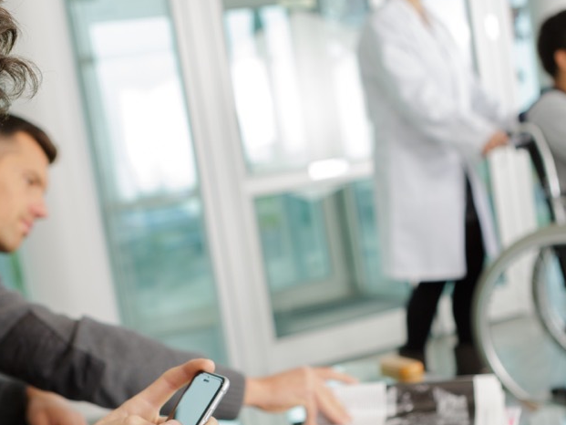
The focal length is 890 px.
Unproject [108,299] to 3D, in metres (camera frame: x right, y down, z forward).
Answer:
(-0.60, 0.30, 3.01)

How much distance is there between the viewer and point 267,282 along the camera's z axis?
3519mm

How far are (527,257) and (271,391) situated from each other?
3.06 metres

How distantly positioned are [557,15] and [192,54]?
1272mm

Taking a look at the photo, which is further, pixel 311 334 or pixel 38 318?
pixel 311 334

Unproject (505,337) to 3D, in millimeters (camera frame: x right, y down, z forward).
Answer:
(912, 518, 3724)

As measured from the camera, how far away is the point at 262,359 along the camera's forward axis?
11.4 ft

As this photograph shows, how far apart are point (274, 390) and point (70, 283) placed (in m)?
1.82

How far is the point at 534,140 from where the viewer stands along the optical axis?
2.52m

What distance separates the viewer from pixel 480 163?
408cm

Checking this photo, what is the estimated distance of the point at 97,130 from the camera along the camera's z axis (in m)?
3.37

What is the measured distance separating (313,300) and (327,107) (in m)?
0.78

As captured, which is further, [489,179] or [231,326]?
[489,179]

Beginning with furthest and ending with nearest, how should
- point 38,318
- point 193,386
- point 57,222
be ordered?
point 57,222
point 38,318
point 193,386

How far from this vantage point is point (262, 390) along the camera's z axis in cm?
124

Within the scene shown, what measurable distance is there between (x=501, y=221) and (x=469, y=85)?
1206 mm

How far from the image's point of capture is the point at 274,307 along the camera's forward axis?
3542mm

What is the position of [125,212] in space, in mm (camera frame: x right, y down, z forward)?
(-602, -2, 3373)

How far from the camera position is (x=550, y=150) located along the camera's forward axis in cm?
263

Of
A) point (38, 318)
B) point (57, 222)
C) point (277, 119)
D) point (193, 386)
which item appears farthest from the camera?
point (277, 119)

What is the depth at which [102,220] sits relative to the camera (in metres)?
3.41

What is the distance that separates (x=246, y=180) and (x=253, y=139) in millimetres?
168
